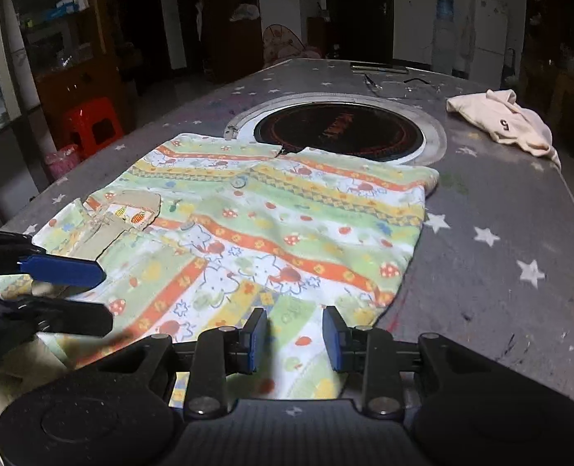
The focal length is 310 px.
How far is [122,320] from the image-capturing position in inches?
6.50

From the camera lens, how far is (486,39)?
9.277ft

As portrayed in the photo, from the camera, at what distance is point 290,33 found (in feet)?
11.526

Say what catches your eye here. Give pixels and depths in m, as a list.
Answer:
- grey star-print table (500,253): 0.204 m
- round black cooktop (337,132): 0.402 m
- cream garment (504,122): 0.372 m
- red stool (92,126): 1.607 m

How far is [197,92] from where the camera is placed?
3353 mm

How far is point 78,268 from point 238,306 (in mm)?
113

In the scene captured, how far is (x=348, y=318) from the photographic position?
0.169 meters

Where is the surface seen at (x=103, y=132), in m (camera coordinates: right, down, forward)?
(-1.226, -0.676, 1.700)

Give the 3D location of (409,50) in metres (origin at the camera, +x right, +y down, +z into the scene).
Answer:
(1.843, -2.802, 3.780)

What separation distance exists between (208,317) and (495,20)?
4.691 m

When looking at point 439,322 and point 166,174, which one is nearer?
point 439,322

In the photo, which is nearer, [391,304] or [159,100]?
[391,304]

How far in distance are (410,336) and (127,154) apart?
43.1 centimetres

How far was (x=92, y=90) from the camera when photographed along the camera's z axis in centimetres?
176.3

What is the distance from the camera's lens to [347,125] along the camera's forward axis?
0.419 meters

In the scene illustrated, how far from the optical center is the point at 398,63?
397.4 centimetres

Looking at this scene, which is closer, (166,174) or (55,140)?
(166,174)

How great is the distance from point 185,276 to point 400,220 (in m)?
0.167
